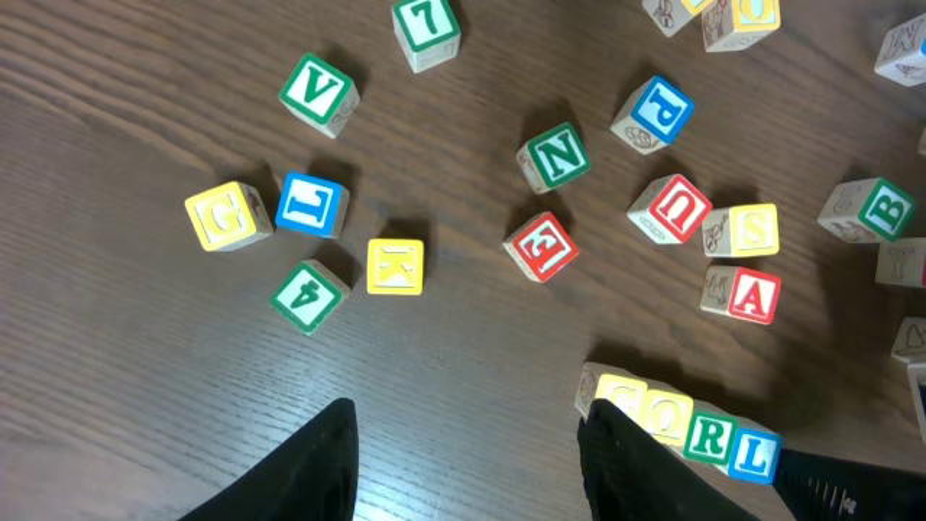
the yellow block at (394, 253) measured width (centimeters): 3.0
width of the green-lettered block at (313, 291) in scene (centimeters): 3.0
